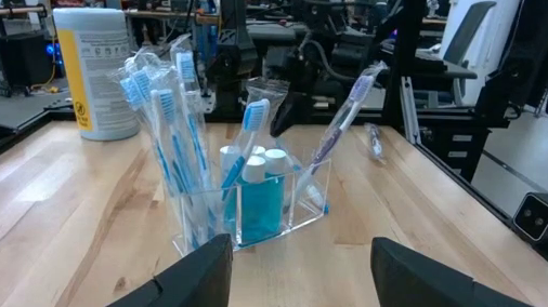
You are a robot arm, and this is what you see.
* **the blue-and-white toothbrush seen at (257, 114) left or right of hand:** Left.
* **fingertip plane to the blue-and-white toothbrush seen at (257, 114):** 18.5 cm.
